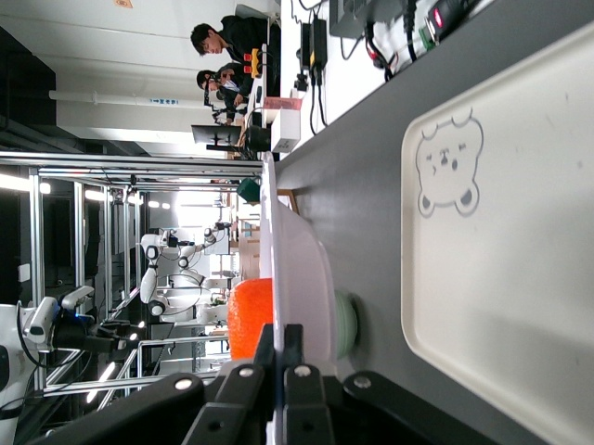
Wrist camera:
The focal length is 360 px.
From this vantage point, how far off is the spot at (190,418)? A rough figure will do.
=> 11 cm
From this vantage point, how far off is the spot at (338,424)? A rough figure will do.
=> 11 cm
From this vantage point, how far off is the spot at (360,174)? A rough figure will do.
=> 61 cm
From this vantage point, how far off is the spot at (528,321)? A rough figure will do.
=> 27 cm
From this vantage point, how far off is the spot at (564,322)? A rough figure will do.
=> 24 cm
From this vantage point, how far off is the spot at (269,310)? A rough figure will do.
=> 22 cm
